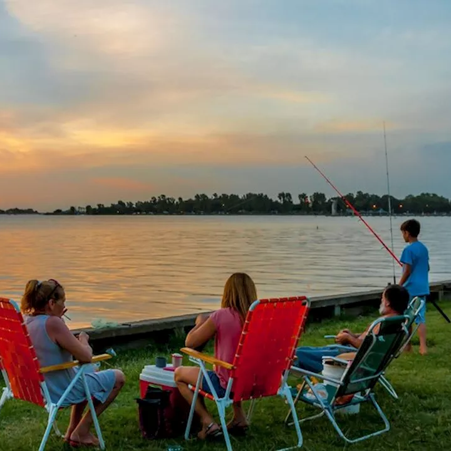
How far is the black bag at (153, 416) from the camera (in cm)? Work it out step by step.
Opposite edges: (152, 386), (155, 439)
Real span ≈ 37.5 cm
Apparent span = √((155 - 152)² + (439 - 386)²) = 53 px
Focal length ≈ 660 px
Distance = focal length × real span / apparent span = 660 × 37.5 / 53 = 467.0 cm
